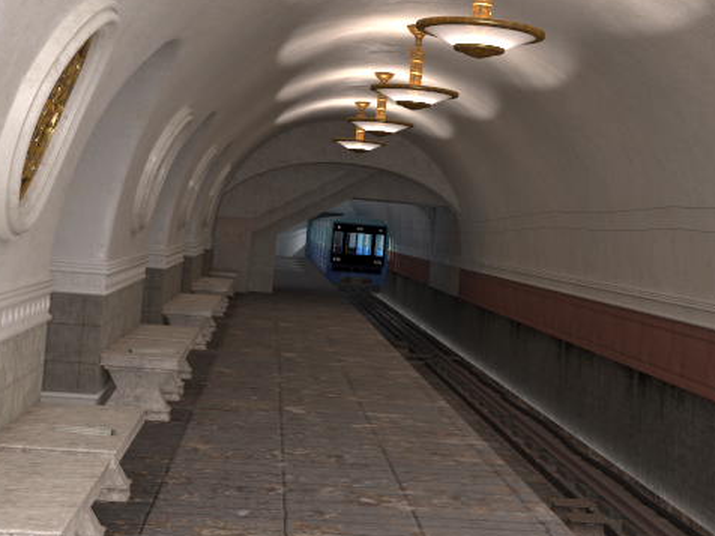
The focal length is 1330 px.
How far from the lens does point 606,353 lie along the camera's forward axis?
16.8 meters

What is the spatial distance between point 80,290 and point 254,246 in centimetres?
2106

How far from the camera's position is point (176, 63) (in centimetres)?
994

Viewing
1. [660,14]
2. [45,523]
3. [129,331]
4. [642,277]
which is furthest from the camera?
[642,277]

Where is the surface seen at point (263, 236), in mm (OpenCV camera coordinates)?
(-2189, -753, 31760)

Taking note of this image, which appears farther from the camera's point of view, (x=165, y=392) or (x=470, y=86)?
(x=470, y=86)

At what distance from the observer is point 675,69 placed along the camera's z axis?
11505 mm

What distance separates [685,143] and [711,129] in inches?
34.8

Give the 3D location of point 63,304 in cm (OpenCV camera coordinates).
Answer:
(-228, 28, 1072)

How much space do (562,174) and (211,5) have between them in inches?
393

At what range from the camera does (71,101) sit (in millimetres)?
6810

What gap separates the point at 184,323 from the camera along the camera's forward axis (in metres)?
16.9

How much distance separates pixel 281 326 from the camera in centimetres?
2162

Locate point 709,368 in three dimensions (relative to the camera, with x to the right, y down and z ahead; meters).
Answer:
(3.44, 0.99, 12.80)

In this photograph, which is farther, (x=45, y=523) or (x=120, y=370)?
(x=120, y=370)

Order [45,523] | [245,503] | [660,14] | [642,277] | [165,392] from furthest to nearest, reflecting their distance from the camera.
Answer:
1. [642,277]
2. [165,392]
3. [660,14]
4. [245,503]
5. [45,523]

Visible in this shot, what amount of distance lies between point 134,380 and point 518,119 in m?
9.12

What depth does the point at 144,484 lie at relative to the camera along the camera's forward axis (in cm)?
833

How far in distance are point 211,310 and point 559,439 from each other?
512 cm

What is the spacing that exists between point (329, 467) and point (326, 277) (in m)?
37.9

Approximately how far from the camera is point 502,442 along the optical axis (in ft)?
61.1

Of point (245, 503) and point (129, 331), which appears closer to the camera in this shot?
point (245, 503)

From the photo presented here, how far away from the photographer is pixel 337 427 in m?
11.2
